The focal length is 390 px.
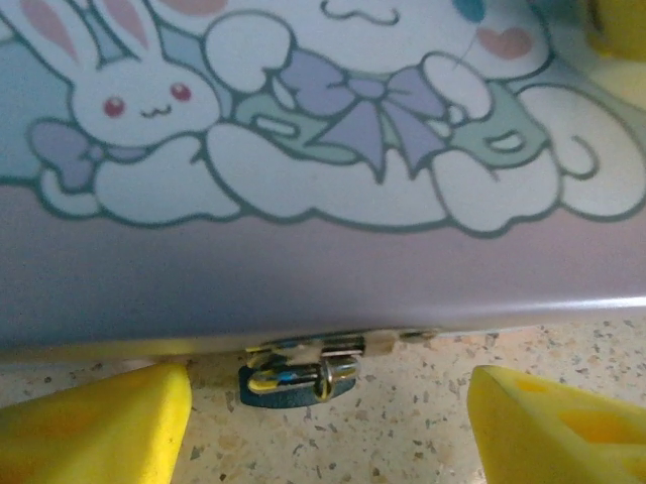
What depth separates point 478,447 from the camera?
88 mm

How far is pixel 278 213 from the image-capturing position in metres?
0.038

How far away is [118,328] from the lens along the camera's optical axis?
0.032 metres

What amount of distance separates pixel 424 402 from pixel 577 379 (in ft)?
0.180

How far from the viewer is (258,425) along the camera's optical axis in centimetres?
9.9

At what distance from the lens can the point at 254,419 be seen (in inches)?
3.91

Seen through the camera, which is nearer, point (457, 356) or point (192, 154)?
point (192, 154)

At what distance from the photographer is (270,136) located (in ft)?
0.133

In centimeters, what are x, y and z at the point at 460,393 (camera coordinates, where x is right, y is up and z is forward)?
(4.0, -4.5, 11.4)

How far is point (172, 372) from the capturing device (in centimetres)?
8.4

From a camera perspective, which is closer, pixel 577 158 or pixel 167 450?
pixel 577 158

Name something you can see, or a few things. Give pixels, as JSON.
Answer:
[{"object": "small silvery latch", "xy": [309, 349]}, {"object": "padlock", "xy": [295, 379]}]

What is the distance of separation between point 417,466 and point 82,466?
83 millimetres

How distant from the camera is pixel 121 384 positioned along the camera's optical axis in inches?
3.06

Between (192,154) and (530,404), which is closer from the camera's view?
(192,154)

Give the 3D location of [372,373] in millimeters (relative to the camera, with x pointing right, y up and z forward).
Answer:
(14, -37, 110)

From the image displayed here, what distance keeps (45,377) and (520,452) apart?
4.08 inches
